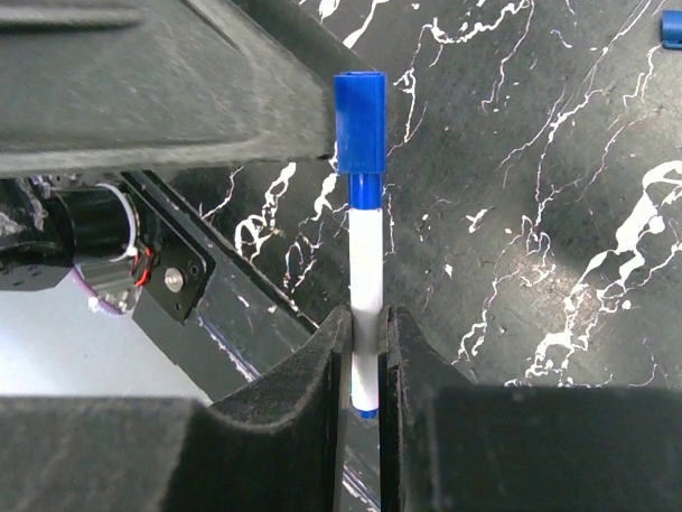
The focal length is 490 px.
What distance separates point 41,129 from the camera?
0.087 metres

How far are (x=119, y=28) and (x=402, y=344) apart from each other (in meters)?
0.079

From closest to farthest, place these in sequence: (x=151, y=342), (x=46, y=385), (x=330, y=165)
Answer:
(x=330, y=165) < (x=151, y=342) < (x=46, y=385)

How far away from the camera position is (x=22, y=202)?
335 millimetres

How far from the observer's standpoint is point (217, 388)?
415 mm

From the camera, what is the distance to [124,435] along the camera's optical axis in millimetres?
34

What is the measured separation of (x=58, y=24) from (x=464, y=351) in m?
0.257

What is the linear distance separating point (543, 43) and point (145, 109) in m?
0.220

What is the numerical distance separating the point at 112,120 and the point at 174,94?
0.012 metres

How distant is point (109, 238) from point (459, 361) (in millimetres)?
284

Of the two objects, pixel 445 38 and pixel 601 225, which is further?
pixel 445 38

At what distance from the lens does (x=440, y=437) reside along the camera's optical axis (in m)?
0.032

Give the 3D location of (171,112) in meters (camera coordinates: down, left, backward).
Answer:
(-0.024, 0.028, -0.084)

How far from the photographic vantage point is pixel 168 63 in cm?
8.2

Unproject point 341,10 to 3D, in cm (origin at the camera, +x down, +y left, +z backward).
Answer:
(-14.9, -0.1, -29.6)

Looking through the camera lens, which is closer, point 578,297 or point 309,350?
point 309,350

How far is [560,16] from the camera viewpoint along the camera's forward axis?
0.231 m

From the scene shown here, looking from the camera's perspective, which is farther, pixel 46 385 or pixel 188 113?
pixel 46 385

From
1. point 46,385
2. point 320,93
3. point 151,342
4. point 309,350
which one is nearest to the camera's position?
point 320,93

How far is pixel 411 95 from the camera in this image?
28.1 cm

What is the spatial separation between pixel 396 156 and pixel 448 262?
0.071m

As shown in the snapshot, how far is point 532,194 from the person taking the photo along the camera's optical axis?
0.252m

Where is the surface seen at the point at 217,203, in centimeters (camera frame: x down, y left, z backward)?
(-4.0, 9.1, -37.9)
